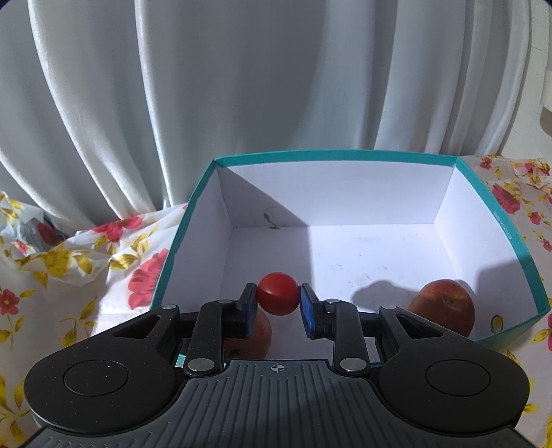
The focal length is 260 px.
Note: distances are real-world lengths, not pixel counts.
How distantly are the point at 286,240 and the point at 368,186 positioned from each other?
0.12m

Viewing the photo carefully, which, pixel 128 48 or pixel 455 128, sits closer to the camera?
pixel 128 48

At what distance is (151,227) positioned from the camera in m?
0.34

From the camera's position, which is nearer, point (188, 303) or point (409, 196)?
point (188, 303)

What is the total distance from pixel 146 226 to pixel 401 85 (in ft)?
1.45

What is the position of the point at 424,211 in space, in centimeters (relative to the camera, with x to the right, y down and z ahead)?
(19.3, -2.1, 29.7)

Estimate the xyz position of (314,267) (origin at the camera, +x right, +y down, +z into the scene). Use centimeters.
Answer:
(4.2, 4.5, 28.4)

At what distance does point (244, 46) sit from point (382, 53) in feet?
0.65

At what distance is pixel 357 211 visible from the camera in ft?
1.00

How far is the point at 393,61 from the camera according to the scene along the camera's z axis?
29.4cm

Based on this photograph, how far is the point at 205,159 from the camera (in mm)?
339

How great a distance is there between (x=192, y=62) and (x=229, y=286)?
0.851ft

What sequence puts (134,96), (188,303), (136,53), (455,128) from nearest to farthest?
(188,303)
(136,53)
(134,96)
(455,128)

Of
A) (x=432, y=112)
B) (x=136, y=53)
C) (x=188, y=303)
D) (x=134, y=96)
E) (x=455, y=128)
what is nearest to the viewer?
(x=188, y=303)

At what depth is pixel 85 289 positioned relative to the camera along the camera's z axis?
26.7 centimetres

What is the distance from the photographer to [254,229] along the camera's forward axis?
0.33m

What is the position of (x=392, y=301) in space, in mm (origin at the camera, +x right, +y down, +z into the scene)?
(121, 77, 244)

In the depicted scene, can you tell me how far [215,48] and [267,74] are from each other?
78 millimetres

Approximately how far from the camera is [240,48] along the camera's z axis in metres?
0.25

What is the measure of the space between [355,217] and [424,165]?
0.11 m

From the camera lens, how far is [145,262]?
302mm

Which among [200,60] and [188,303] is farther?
[200,60]

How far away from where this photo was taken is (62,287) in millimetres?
245
